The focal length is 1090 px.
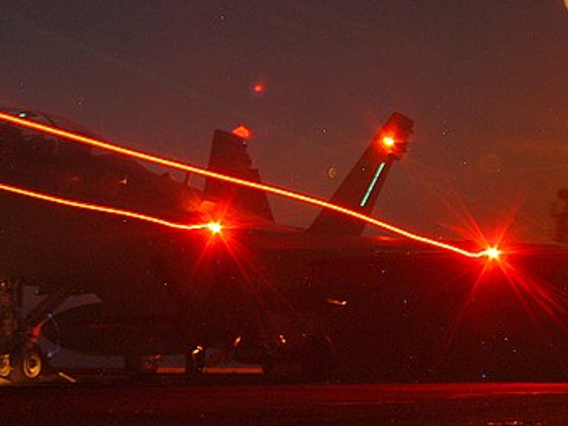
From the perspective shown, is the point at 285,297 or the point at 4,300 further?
the point at 285,297

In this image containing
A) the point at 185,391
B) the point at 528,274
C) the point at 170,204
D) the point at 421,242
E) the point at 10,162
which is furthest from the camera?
the point at 528,274

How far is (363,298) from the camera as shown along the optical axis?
33.6 m

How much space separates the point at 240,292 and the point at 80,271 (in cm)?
429

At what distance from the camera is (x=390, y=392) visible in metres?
16.1

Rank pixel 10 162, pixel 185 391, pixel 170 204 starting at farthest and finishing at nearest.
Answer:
pixel 170 204
pixel 10 162
pixel 185 391

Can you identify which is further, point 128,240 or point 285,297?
point 285,297

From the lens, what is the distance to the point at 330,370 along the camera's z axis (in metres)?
23.9

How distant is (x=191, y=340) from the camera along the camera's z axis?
21.4m

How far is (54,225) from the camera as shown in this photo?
18007mm

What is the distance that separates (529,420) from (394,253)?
1647 centimetres

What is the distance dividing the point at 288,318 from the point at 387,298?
11.8m

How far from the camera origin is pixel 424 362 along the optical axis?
3566 centimetres

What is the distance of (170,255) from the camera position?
20.5m

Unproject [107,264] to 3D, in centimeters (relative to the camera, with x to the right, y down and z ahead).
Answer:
(-313, 92, 1911)

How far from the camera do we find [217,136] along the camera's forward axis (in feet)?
89.8

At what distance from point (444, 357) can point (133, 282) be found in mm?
18200

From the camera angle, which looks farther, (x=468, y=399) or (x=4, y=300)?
(x=4, y=300)

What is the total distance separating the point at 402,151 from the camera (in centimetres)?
3480

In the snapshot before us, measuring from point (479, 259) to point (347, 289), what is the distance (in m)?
5.65

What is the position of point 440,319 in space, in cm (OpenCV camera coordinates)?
(498, 340, 3540)

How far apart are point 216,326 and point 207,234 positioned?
1.84 m

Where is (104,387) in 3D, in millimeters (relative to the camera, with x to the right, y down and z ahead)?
(-2382, 2316, 14335)
